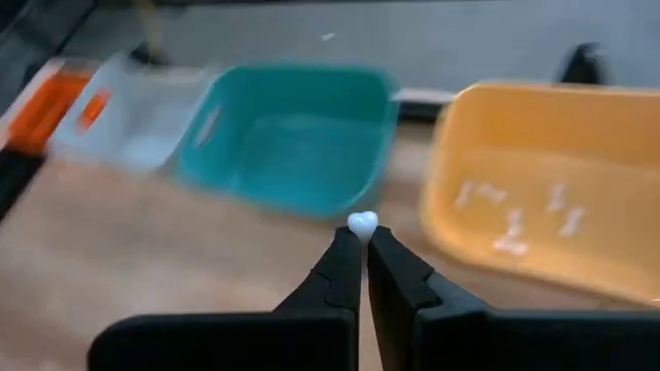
From the camera's viewpoint, the farther of the green tray at (294, 139) and the tiny pale trinket at (362, 223) is the green tray.
Looking at the orange tray at (535, 206) and the spot at pixel (361, 111), the one further back is the spot at pixel (361, 111).
The spot at pixel (175, 246) lies at roughly 382 mm from the camera.
Seen from the camera, the spot at pixel (548, 244) lies at a depth of 280 mm.
Between the green tray at (294, 139) and the orange tray at (535, 206), the distance is 263 mm.
